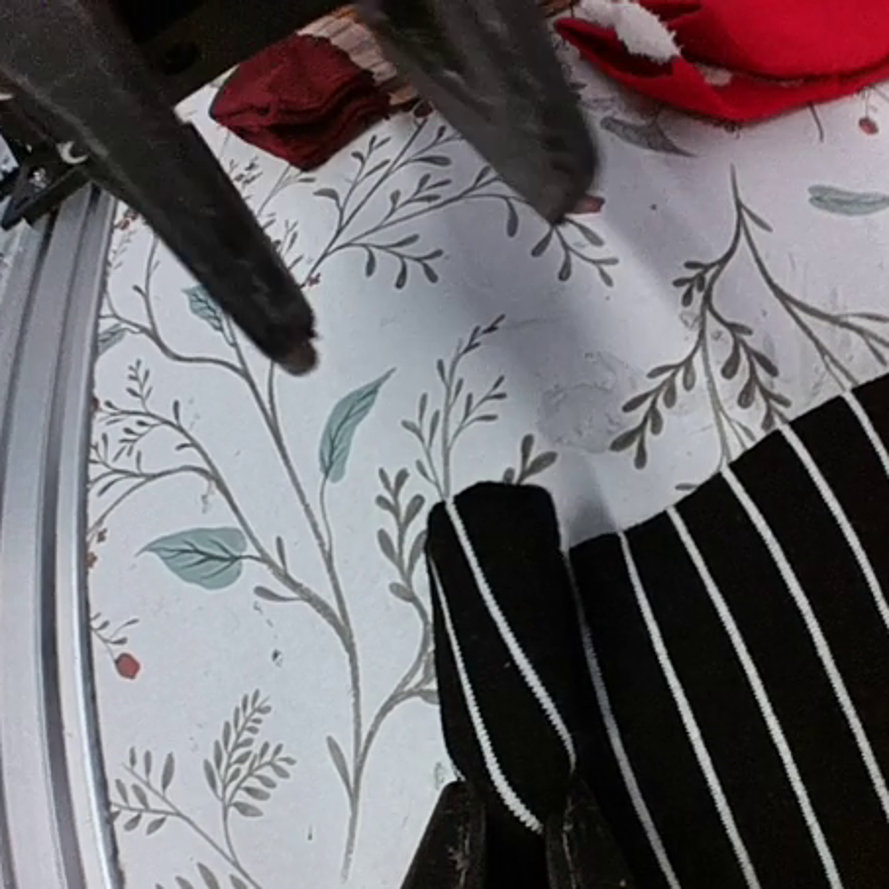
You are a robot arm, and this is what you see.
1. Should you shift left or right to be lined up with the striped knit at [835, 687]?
Right
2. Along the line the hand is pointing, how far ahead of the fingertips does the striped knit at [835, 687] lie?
Around 0.6 centimetres
